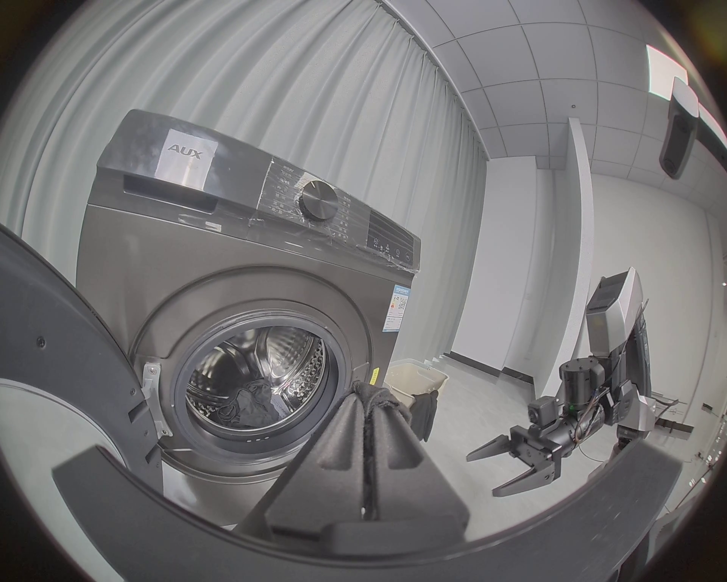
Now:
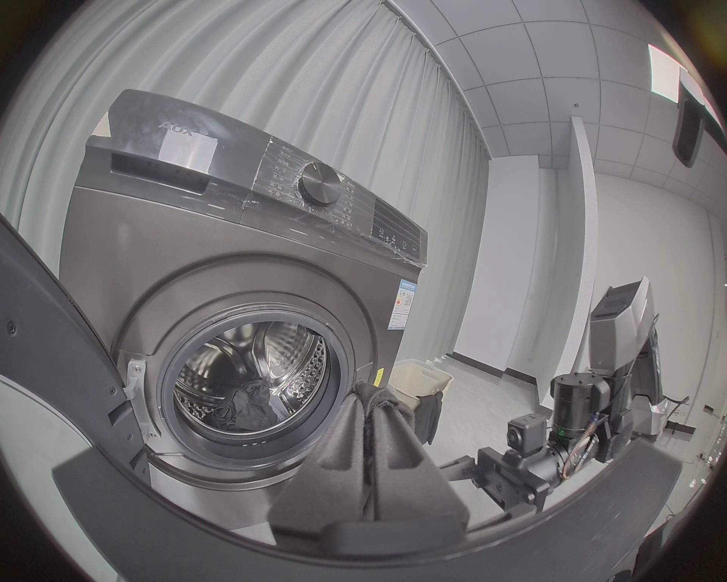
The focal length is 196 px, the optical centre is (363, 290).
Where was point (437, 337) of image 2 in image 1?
[435, 337]
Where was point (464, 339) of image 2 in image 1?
[462, 338]
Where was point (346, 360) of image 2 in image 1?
[343, 360]
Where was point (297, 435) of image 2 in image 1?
[297, 431]
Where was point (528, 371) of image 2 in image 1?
[525, 370]
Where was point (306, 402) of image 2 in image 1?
[306, 400]
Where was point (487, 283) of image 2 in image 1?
[484, 283]
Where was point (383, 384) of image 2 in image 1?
[379, 383]
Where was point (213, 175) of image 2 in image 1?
[221, 196]
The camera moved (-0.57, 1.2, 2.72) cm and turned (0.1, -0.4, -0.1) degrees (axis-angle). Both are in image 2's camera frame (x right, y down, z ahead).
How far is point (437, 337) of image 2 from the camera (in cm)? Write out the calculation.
Match in image 1: (435, 337)
Lens distortion: small
Corrected for the turn = (435, 337) rotated by (-0.1, 0.4, 0.1) degrees = (437, 338)
Parallax in y = 338 - 337 = 1 px, too small to triangulate
Depth: about 191.3 cm
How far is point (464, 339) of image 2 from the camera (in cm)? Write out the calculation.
Match in image 1: (462, 338)
Lens distortion: too large to triangulate
Depth: about 229.3 cm
